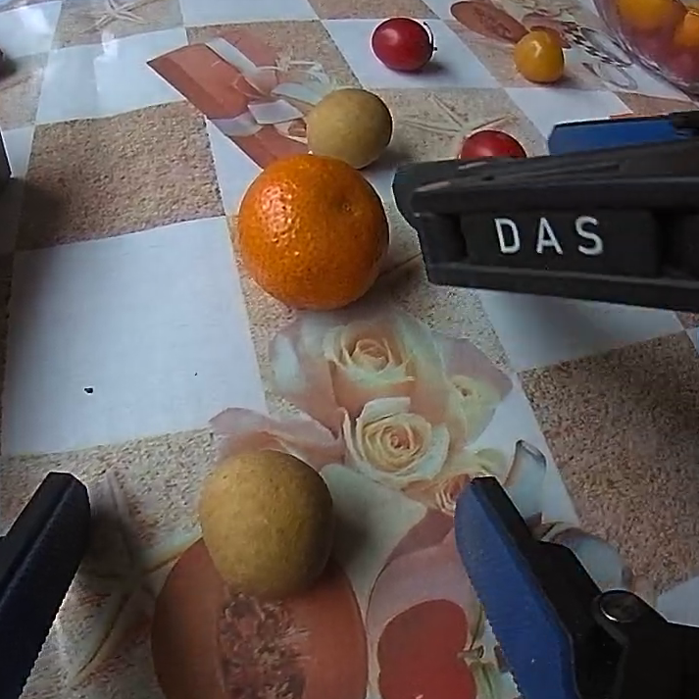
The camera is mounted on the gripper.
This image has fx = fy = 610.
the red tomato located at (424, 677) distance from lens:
0.101 m
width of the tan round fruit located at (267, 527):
0.023 m
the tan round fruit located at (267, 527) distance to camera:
0.099 m
